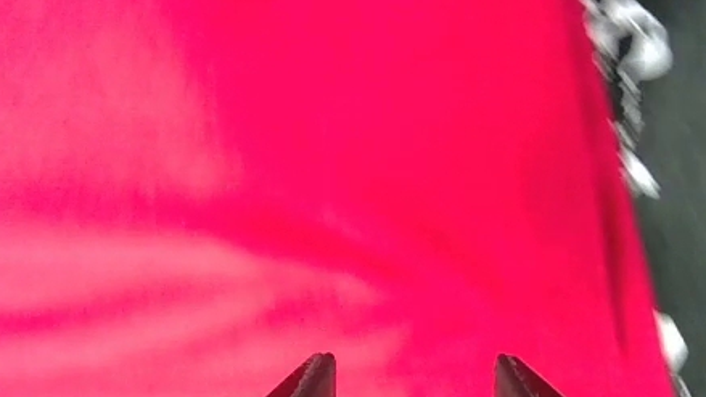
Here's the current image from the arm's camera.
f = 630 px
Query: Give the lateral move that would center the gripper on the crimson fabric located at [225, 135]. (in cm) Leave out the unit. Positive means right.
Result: -4.8
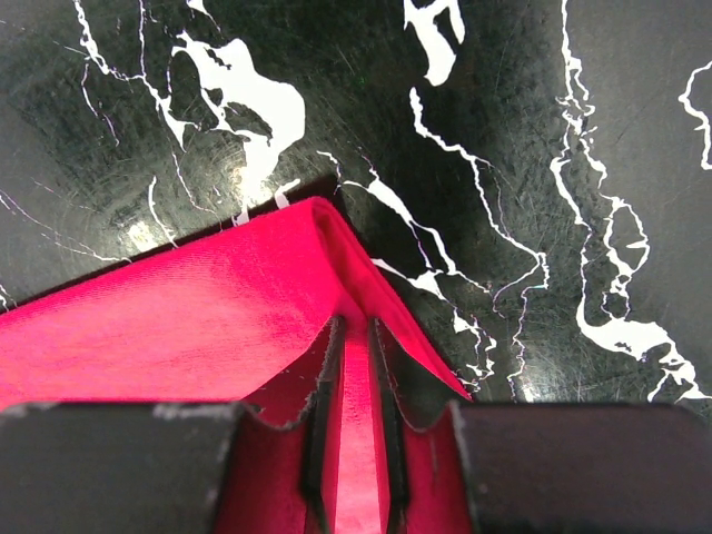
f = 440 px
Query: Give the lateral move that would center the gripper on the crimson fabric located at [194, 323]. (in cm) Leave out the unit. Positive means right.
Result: -5.9
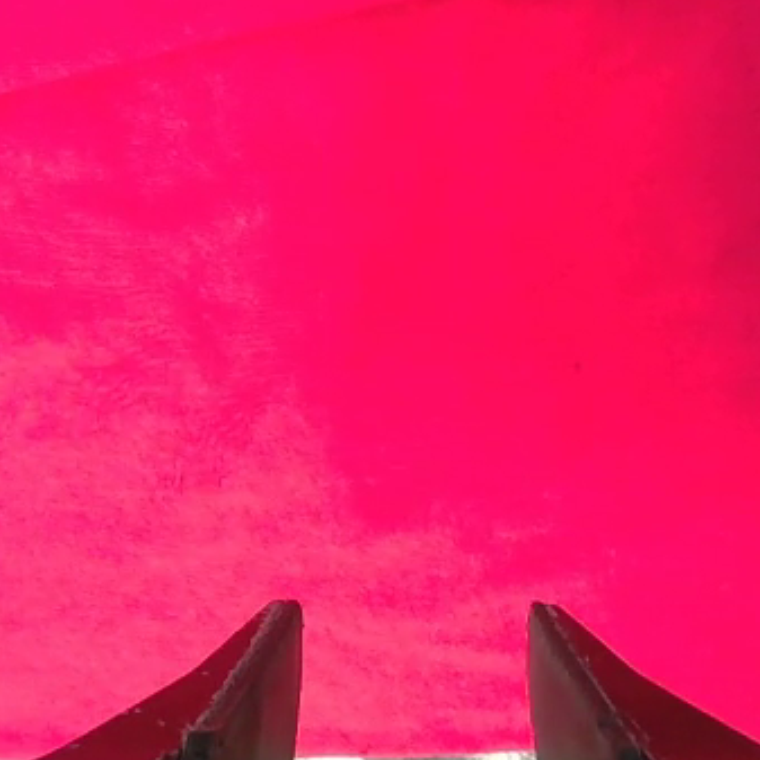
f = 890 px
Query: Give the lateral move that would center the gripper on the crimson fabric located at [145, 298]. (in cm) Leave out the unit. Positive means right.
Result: -5.7
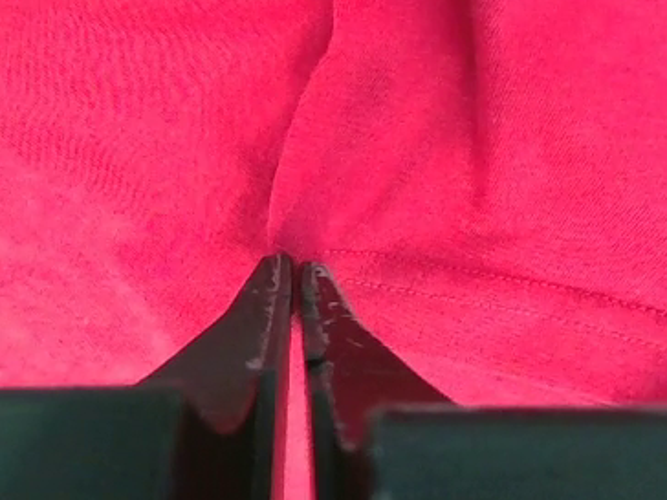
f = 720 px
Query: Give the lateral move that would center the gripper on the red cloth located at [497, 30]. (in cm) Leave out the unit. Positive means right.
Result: 3.9
